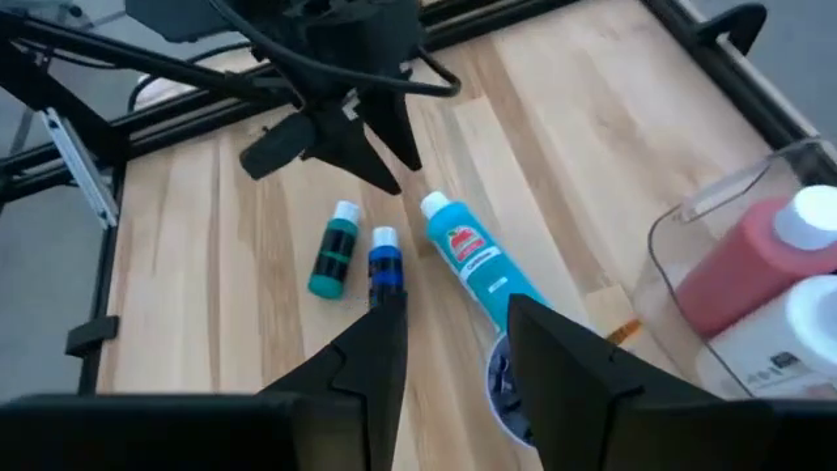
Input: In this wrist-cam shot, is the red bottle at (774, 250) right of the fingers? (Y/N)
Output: Y
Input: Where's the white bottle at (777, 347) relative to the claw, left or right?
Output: right
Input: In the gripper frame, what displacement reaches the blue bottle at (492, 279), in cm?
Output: right 5.1 centimeters; down 10.1 centimeters; forward 22.4 centimeters
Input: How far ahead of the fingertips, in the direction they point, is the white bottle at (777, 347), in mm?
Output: 98 millimeters
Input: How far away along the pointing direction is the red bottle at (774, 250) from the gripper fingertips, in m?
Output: 0.116 meters
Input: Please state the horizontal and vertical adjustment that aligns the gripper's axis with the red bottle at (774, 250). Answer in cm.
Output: right 18.3 centimeters; down 3.1 centimeters
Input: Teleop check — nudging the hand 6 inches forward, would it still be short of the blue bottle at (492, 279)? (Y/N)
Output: Y
